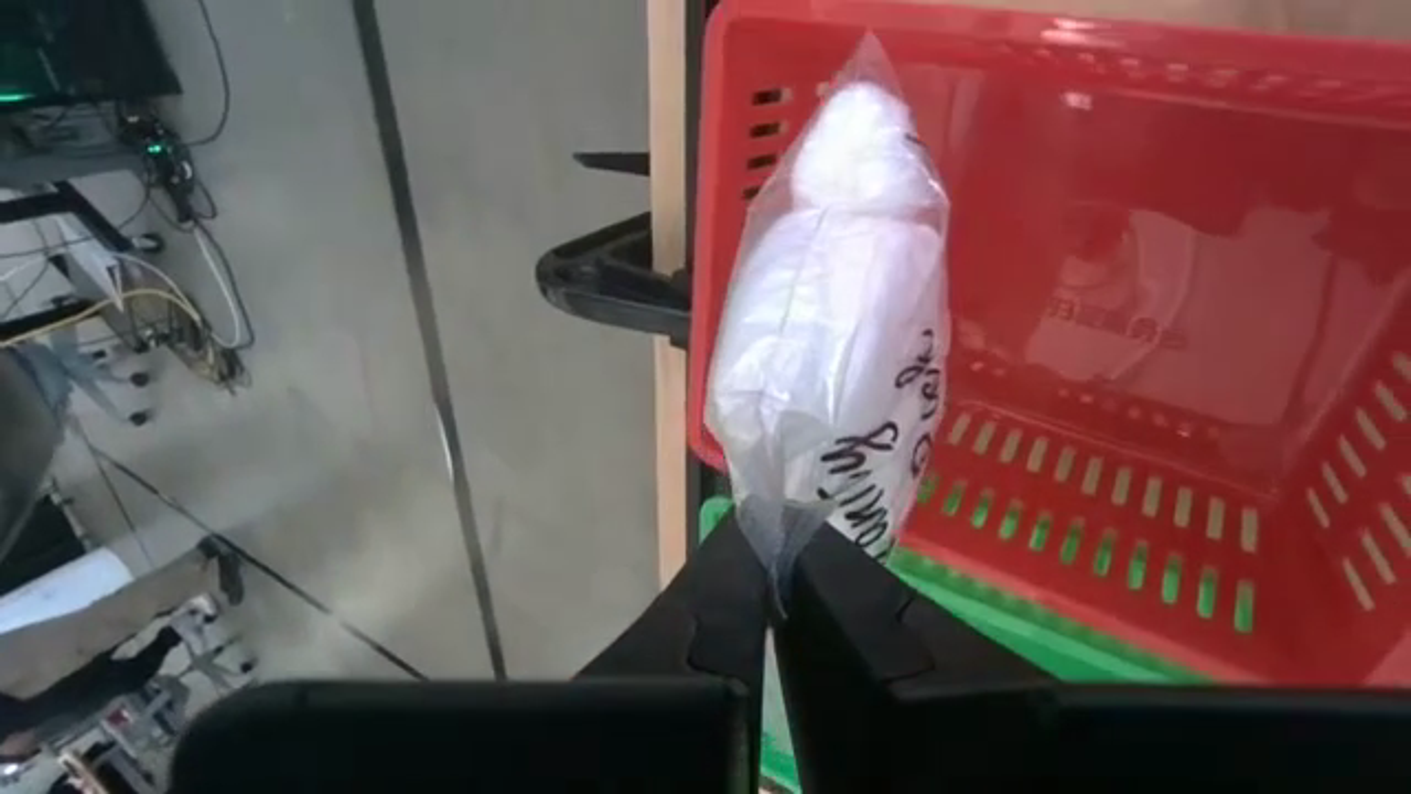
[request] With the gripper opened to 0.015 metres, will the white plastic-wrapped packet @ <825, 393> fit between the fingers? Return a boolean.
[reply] False
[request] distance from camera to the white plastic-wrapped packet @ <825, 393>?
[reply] It's about 4 inches away.
